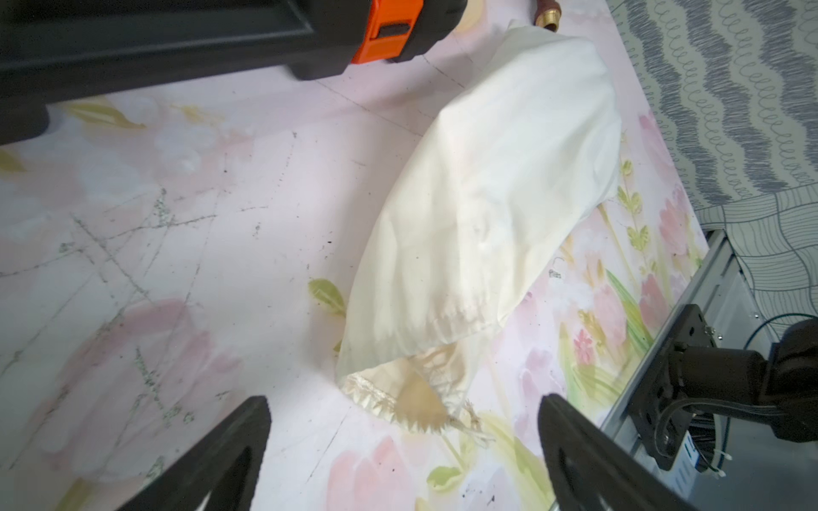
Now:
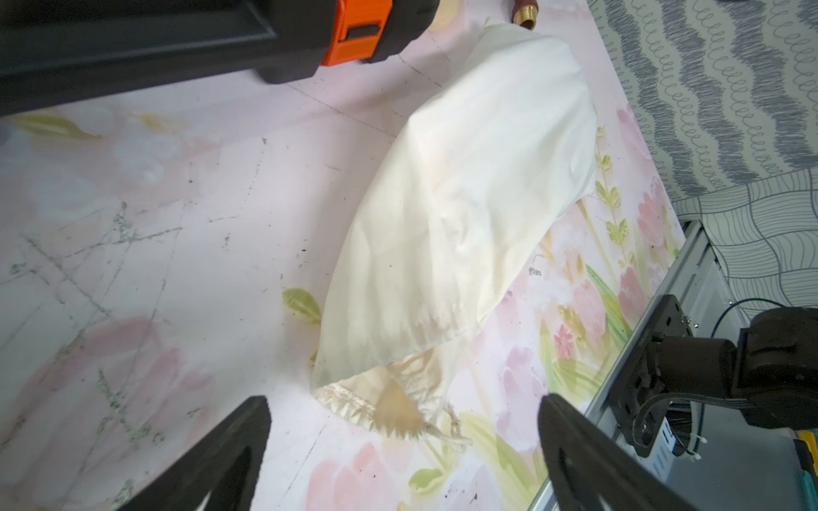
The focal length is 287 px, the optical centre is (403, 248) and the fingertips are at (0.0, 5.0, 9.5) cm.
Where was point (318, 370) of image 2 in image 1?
[343, 359]
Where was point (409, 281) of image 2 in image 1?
[435, 273]
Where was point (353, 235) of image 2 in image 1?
[380, 227]
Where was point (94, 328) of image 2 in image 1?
[133, 308]
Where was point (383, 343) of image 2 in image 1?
[409, 334]
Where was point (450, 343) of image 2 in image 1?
[474, 337]
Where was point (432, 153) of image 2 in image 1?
[458, 150]
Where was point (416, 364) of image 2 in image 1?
[439, 358]
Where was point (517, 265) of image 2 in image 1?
[539, 265]
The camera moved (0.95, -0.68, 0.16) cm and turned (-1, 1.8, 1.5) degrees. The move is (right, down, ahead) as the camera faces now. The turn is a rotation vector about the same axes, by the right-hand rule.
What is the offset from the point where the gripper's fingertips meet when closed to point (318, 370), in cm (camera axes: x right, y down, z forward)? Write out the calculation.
Match in image 1: (343, 359)
Lens distortion: small
Without the rotation = (343, 359) rotated by (1, -1.8, -1.5) degrees = (337, 356)
Parallax in x = 337 − 318 = 19 px
Pixels from centre = 337 − 403 = -66 px
Depth = (focal length × move right − pixels from centre × move ahead) ÷ parallax = (287 × 0.95 − (-66) × 0.16) ÷ 19 = (272.65 − (-10.56)) ÷ 19 = 283.21 ÷ 19 = 14.9 cm
Right of the camera ≈ -4.4 cm
Down from the camera ≈ 5.9 cm
Offset = (right, down, depth) − fingertips = (-4.4, 5.9, 14.9) − (0.0, 5.0, 9.5) = (-4.4, 0.9, 5.4) cm
Between the fingers? no
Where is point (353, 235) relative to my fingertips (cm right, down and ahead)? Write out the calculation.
Match in image 1: (380, 227)
Lens distortion: small
Without the rotation = (380, 227) rotated by (1, -1.8, -1.5) degrees = (370, 223)
Parallax in x = 370 − 353 = 17 px
Pixels from centre = 370 − 403 = -33 px
Depth = (focal length × move right − pixels from centre × move ahead) ÷ parallax = (287 × 0.95 − (-33) × 0.16) ÷ 17 = (272.65 − (-5.28)) ÷ 17 = 277.93 ÷ 17 = 16.3 cm
Right of the camera = (x − centre x) × depth ÷ focal length = (353 − 403) × 16.3 ÷ 287 = -2.8 cm
Down from the camera = (y − centre y) × depth ÷ focal length = (235 − 248) × 16.3 ÷ 287 = -0.7 cm
Offset = (right, down, depth) − fingertips = (-2.8, -0.7, 16.3) − (0.0, 5.0, 9.5) = (-2.8, -5.7, 6.8) cm
Between the fingers? no
